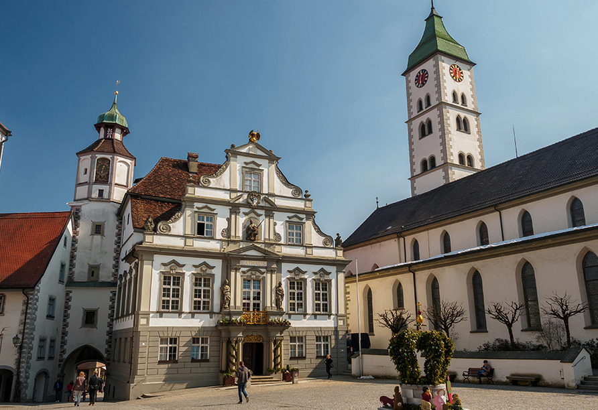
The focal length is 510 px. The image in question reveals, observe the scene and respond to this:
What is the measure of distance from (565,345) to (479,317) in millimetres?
5613

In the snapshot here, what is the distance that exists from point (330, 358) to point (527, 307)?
1134cm

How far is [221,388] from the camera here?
26562mm

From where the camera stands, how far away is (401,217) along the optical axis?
4181 centimetres

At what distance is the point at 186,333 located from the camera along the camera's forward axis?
27.9 meters

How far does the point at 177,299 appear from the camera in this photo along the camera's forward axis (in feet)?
92.9

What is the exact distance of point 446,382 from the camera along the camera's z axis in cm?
1374

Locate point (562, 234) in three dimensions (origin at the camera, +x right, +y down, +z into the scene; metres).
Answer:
(12.44, 1.41, 24.31)

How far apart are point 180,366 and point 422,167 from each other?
32.3 metres

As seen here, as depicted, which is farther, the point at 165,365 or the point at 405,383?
the point at 165,365

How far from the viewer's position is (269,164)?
32.9 metres

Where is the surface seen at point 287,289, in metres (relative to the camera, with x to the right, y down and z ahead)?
(-0.72, 5.18, 31.39)

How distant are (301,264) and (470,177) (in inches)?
607

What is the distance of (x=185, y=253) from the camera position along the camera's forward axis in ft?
94.7

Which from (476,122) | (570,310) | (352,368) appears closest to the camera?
(570,310)

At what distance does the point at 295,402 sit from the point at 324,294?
13490 mm

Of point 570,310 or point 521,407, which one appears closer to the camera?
point 521,407

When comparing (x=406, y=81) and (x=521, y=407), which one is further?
(x=406, y=81)

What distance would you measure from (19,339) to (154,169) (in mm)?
13039

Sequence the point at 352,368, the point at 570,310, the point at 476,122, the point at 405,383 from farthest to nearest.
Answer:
1. the point at 476,122
2. the point at 352,368
3. the point at 570,310
4. the point at 405,383

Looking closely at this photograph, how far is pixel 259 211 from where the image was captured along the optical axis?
31781mm

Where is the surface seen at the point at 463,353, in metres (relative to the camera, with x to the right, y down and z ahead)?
(7.68, 6.93, 24.00)

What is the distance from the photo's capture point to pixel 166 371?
2698 centimetres
